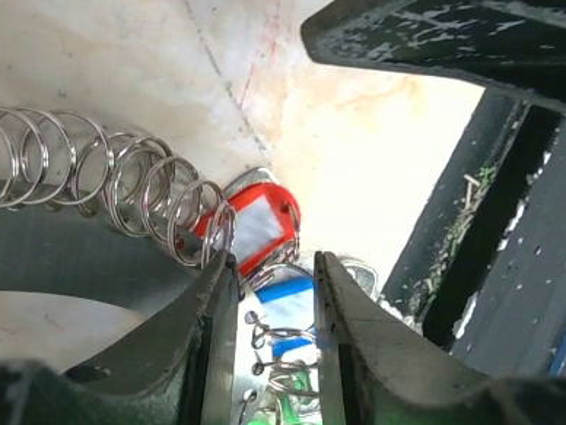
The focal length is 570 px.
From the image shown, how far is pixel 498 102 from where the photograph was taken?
23.1 centimetres

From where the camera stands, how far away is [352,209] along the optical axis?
0.609 feet

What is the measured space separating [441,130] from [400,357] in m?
0.129

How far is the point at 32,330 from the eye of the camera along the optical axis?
0.469ft

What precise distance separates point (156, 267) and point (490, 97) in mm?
151

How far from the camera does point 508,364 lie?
23.4 centimetres

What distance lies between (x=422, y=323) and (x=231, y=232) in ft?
0.355

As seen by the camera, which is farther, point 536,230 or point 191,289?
point 536,230

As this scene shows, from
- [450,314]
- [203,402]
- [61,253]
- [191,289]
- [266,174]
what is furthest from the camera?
[450,314]

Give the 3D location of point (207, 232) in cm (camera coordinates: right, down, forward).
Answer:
(-2.0, 0.5, 15.4)

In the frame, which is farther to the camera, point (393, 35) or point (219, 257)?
point (219, 257)

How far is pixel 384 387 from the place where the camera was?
0.222 ft

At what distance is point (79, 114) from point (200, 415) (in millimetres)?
86

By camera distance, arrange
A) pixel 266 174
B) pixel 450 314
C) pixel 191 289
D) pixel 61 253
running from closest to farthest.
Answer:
pixel 191 289, pixel 61 253, pixel 266 174, pixel 450 314

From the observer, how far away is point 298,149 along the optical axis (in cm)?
17.2

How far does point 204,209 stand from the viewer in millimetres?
154

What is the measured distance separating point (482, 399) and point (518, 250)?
0.204 meters

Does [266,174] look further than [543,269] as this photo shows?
No

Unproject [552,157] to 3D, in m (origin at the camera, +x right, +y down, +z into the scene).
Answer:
(0.106, -0.022, 0.226)

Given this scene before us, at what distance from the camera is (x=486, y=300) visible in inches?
8.75

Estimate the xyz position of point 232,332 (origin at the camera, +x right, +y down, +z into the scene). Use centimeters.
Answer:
(-1.1, 2.7, 12.9)

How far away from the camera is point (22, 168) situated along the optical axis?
0.435ft

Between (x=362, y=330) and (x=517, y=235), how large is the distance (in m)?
0.150
